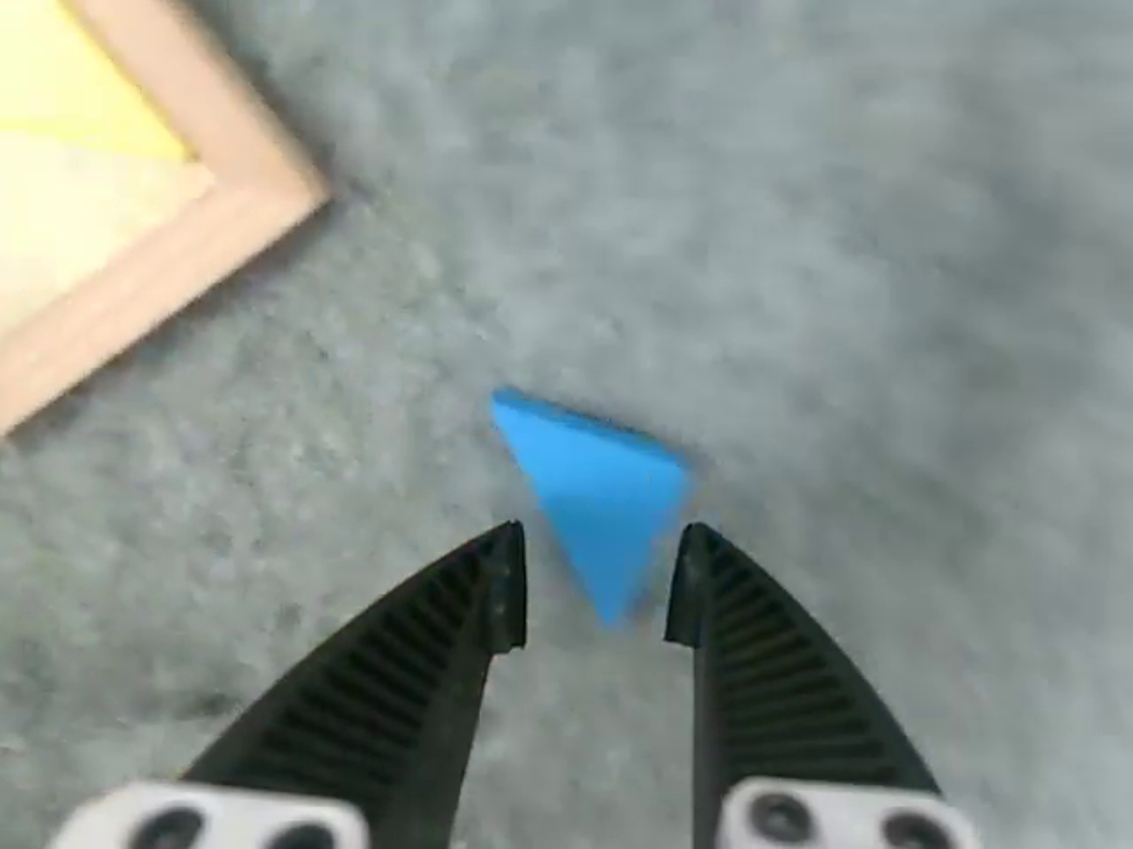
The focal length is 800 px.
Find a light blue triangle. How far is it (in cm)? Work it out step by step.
Position in the image: (599, 490)
Opposite edges: (544, 513), (668, 445)
Size in pixels = sqrt((668 - 544)^2 + (513 - 445)^2) = 141 px
Actual size ≈ 2.5 cm
Distance = focal length * actual size / size in pixels = 800 * 2.5 / 141 = 14.2 cm
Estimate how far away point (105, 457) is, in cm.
13.2
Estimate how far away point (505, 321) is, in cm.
13.1
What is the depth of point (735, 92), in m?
0.12
